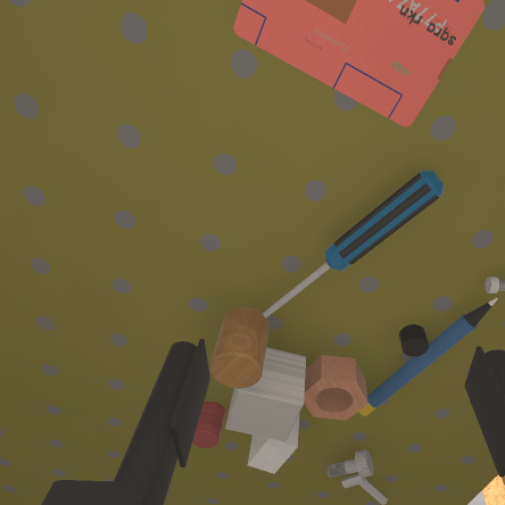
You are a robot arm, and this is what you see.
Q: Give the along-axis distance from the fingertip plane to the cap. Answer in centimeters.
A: 8.6 cm forward.
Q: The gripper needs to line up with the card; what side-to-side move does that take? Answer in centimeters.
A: Maybe 1.1 cm to the right.
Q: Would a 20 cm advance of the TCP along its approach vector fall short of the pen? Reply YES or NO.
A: NO
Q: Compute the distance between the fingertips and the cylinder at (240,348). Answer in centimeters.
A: The gap is 9.5 cm.
